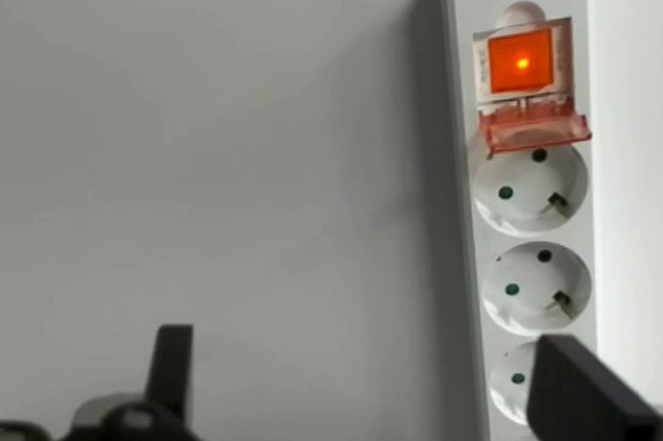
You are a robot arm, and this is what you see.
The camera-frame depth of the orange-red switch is 29.1cm.
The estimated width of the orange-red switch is 2.2cm.
